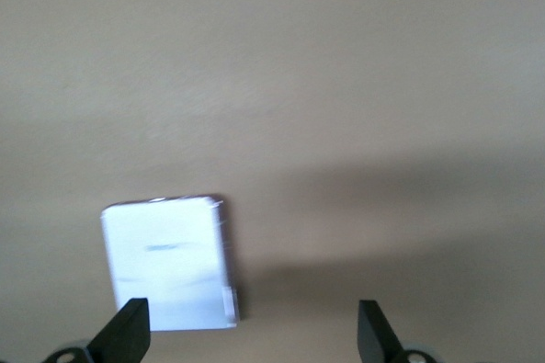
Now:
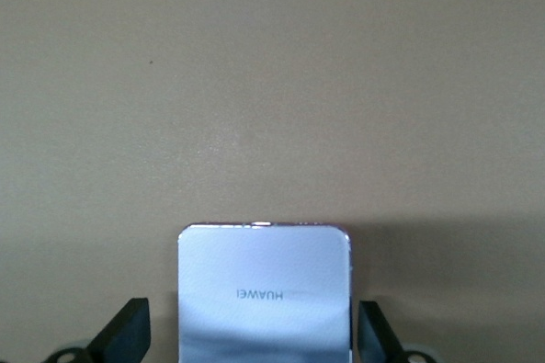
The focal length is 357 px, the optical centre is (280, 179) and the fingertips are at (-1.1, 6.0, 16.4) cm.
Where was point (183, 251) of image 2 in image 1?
[105, 224]
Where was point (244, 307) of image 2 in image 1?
[151, 258]
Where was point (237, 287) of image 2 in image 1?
[145, 244]
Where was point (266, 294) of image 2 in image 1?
[164, 247]
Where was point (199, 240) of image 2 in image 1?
[115, 215]
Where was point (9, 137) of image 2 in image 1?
out of view
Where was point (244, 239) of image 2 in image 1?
[145, 212]
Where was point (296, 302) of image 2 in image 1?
[186, 250]
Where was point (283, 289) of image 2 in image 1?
[176, 242]
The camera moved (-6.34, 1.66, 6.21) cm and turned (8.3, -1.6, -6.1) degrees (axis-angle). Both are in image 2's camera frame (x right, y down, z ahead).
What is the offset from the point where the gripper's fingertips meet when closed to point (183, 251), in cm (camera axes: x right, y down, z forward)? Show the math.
In image 1: (105, 224)
Lens distortion: small
With the camera's turn undone = (105, 224) rotated by (-8.3, 1.6, 6.1) degrees = (106, 258)
Shift in x = 106 - 183 = -77 px
Pixels from centre = 106 - 280 = -174 px
Depth = (focal length * move right - pixels from centre * move ahead) / shift = (357 * (-6.34) - (-174) * 6.21) / (-77) = (-2263.38 - (-1080.54)) / (-77) = -1182.84 / (-77) = 15.4 cm
Right of the camera = (x - centre x) * depth / focal length = (183 - 280) * 15.4 / 357 = -4.2 cm
Down from the camera = (y - centre y) * depth / focal length = (251 - 179) * 15.4 / 357 = 3.1 cm
Offset = (right, down, depth) - fingertips = (-4.2, 3.1, 15.4) - (-1.1, 6.0, 16.4) = (-3.1, -2.9, -1.0) cm
Is that point where the fingertips would close? no
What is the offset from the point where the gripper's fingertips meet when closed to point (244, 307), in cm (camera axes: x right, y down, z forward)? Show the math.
In image 1: (151, 258)
Lens distortion: small
With the camera's turn undone = (151, 258) rotated by (-8.3, 1.6, 6.1) degrees = (146, 299)
Shift in x = 146 - 244 = -98 px
Pixels from centre = 146 - 280 = -134 px
Depth = (focal length * move right - pixels from centre * move ahead) / shift = (357 * (-6.34) - (-134) * 6.21) / (-98) = (-2263.38 - (-832.14)) / (-98) = -1431.24 / (-98) = 14.6 cm
Right of the camera = (x - centre x) * depth / focal length = (244 - 280) * 14.6 / 357 = -1.5 cm
Down from the camera = (y - centre y) * depth / focal length = (307 - 179) * 14.6 / 357 = 5.2 cm
Offset = (right, down, depth) - fingertips = (-1.5, 5.2, 14.6) - (-1.1, 6.0, 16.4) = (-0.4, -0.8, -1.8) cm
Is that point where the fingertips would close? yes
